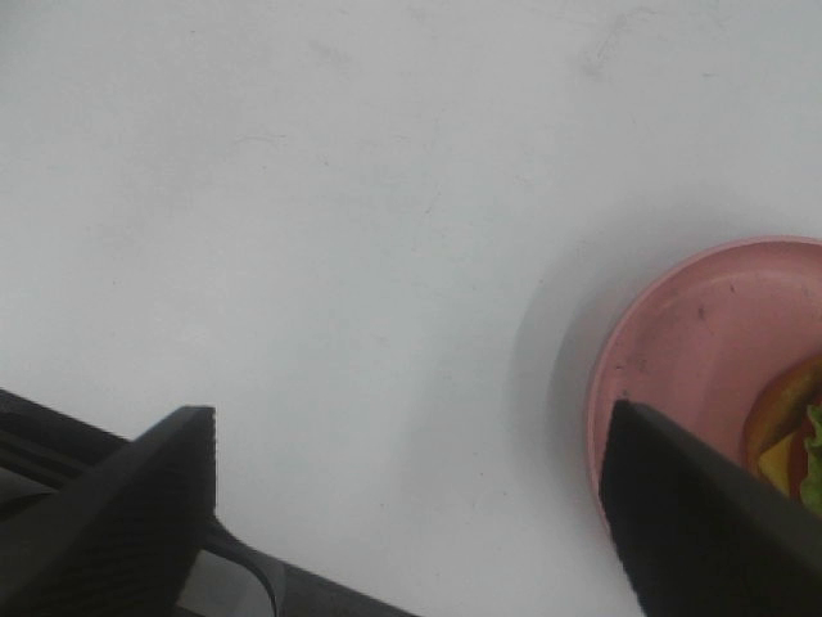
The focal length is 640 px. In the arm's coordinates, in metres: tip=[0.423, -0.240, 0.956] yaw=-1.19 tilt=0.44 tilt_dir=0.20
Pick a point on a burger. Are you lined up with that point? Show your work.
Burger: at (790, 444)
Going straight down, the gripper lands at: (365, 374)
Gap right in the picture ≈ 0.185 m
Gap up in the picture ≈ -0.027 m
Picture right, in the arm's axes = (cos(yaw), sin(yaw)) = (cos(-1.19), sin(-1.19)) = (0.372, -0.928)
Picture up, in the arm's axes = (-sin(yaw), cos(yaw)) = (0.928, 0.372)
Move = gap right · picture right + gap up · picture up = 0.185 · (0.372, -0.928) + (-0.027) · (0.928, 0.372) = (0.044, -0.182) m
New position = tip + move = (0.423, -0.240) + (0.044, -0.182) = (0.467, -0.422) m
Distance to move = √(0.044² + (-0.182)²) = 0.187 m
Lined up (within 0.02 m)? 0.187 ≥ 0.02, so no
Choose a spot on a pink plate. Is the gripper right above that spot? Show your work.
Pink plate: at (694, 348)
Going straight down, the gripper lands at: (365, 374)
Gap right in the picture ≈ 0.169 m
Gap up in the picture ≈ 0.014 m
Picture right, in the arm's axes = (cos(yaw), sin(yaw)) = (cos(-1.19), sin(-1.19)) = (0.372, -0.928)
Picture up, in the arm's axes = (-sin(yaw), cos(yaw)) = (0.928, 0.372)
Move = gap right · picture right + gap up · picture up = 0.169 · (0.372, -0.928) + 0.014 · (0.928, 0.372) = (0.076, -0.152) m
New position = tip + move = (0.423, -0.240) + (0.076, -0.152) = (0.499, -0.392) m
Distance to move = √(0.076² + (-0.152)²) = 0.170 m
Lined up (within 0.02 m)? 0.170 ≥ 0.02, so no
